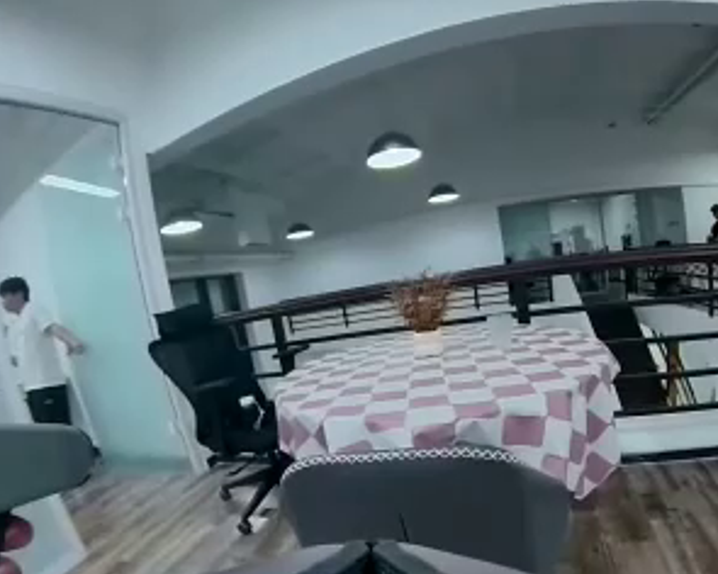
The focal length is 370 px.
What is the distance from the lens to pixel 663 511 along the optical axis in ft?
3.19

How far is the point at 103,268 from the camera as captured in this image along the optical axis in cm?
213.1

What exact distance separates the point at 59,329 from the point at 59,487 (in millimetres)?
2853

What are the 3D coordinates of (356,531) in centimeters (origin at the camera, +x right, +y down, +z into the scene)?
(-0.6, 30.3, 39.4)

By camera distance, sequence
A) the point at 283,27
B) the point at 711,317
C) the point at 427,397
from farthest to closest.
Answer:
the point at 711,317 > the point at 283,27 > the point at 427,397

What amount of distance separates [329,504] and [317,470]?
5.3cm

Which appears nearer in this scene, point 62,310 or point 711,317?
point 62,310

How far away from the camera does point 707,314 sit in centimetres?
352.9

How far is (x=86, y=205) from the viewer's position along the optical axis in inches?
83.30

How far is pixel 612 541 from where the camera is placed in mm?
922

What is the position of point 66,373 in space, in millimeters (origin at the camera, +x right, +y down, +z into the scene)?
(-2143, 541, 2251)

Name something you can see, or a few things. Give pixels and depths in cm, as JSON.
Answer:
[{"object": "chair", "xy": [424, 497], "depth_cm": 36.4}]

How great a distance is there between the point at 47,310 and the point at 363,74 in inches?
98.50

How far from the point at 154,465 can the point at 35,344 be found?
117.9 centimetres

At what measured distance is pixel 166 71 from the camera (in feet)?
7.17

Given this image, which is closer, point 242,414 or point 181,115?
point 242,414

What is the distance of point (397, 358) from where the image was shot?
1139 millimetres

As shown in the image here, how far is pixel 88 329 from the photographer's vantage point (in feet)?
7.28
